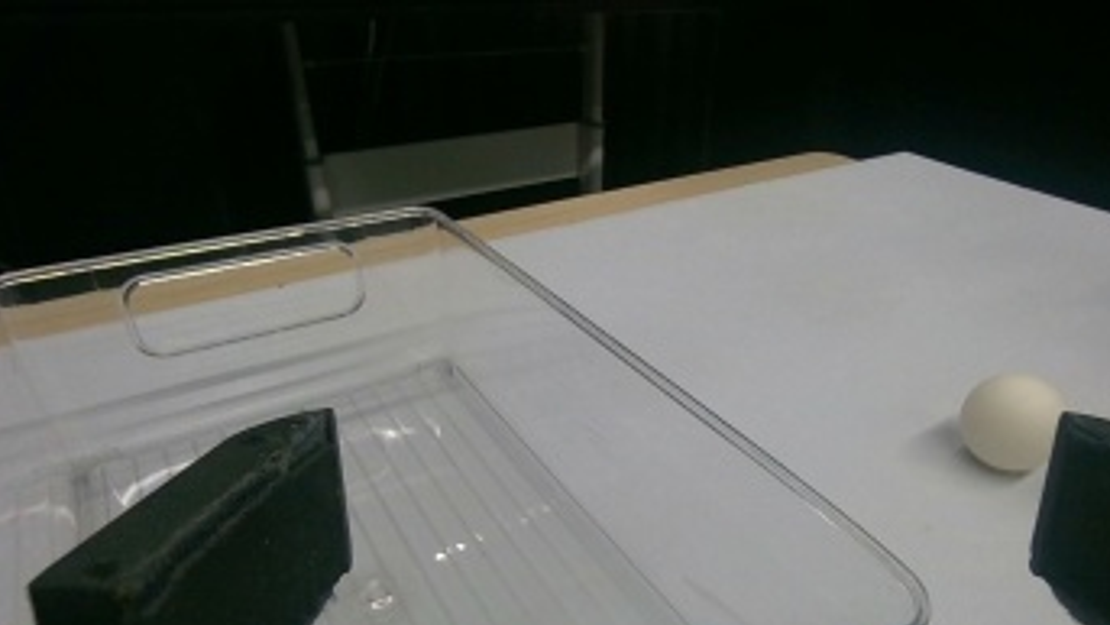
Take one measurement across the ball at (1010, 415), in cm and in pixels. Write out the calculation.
Actual size ≈ 4.2 cm
Opposite edges: (993, 469), (1024, 374)
Size in pixels = sqrt((1024 - 993)^2 + (469 - 374)^2) = 100 px
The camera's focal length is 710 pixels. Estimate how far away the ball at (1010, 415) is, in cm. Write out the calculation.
Distance from the camera = focal length * actual size / size in pixels = 710 * 4.2 / 100 = 29.8 cm
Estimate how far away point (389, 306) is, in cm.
32.2
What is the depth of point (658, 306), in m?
0.41
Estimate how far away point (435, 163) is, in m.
1.85
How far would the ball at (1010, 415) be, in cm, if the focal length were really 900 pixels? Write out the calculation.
Distance from the camera = focal length * actual size / size in pixels = 900 * 4.2 / 100 = 37.8 cm
